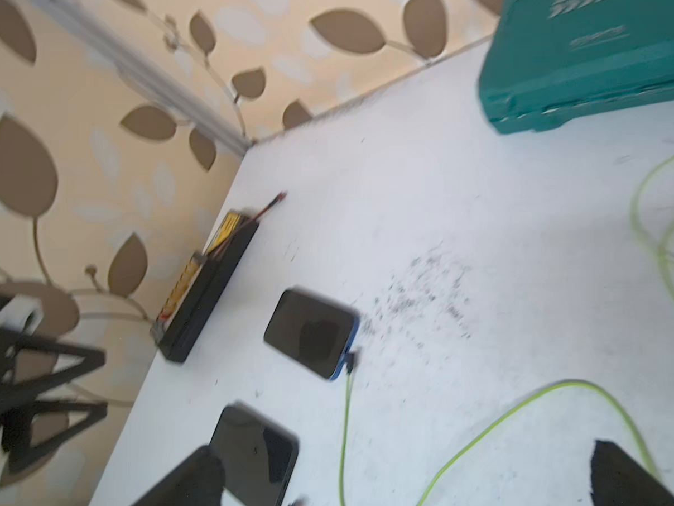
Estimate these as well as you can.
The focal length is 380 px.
- Can you estimate how far point column 134, row 191 is from point column 18, row 204 (mm)? A rough figure will do.
- 168 millimetres
- What's the depth of point column 540, row 237 in this frame (mm)? A rough figure will do.
- 298 millimetres
- Does point column 199, row 343 appear closer to the camera than point column 544, row 173 in this picture?
- no
- Could you estimate how far point column 476, row 451 is from the camera (mm)? A rough figure will do.
- 265 millimetres
